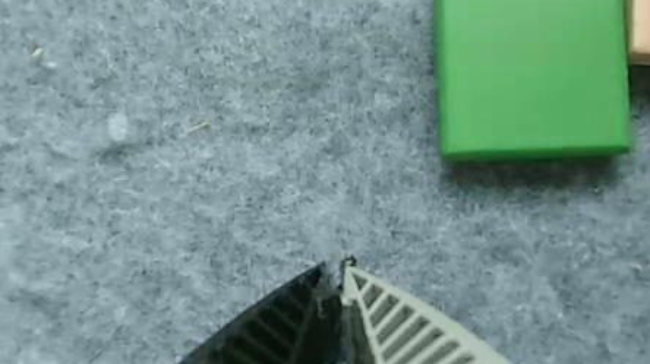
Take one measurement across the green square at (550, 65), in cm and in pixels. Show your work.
True size ≈ 3.5 cm
Edges: (438, 72), (625, 61)
Apparent size = √((625 - 438)² + (72 - 61)²) = 187 px
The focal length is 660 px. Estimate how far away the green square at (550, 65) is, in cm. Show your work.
Distance from the camera = focal length · true size / apparent size = 660 · 3.5 / 187 = 12.4 cm
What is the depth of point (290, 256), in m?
0.135
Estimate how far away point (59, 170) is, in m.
0.140
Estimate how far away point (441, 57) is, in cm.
12.6
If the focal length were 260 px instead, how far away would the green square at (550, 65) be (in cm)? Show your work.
Distance from the camera = focal length · true size / apparent size = 260 · 3.5 / 187 = 4.9 cm
